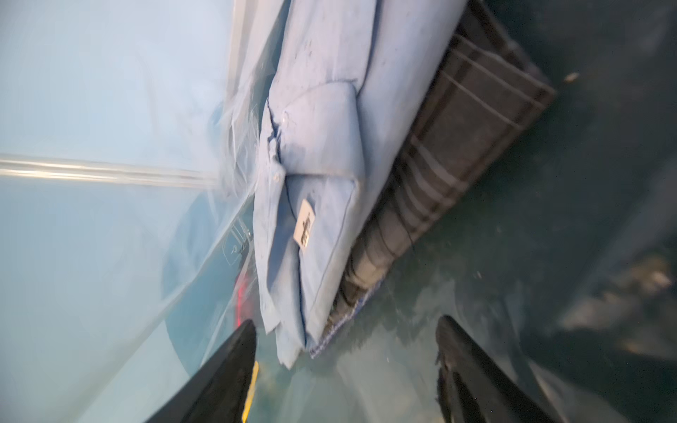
(1) Reading the photo right to left like a line of Arabic text, do you come to the dark plaid cloth @ x=457, y=146 before or after the photo's centre?
Solution: before
(2) Starting at the middle of the photo, does the path to the dark plaid cloth @ x=457, y=146 head away from or towards the left border?
Solution: away from
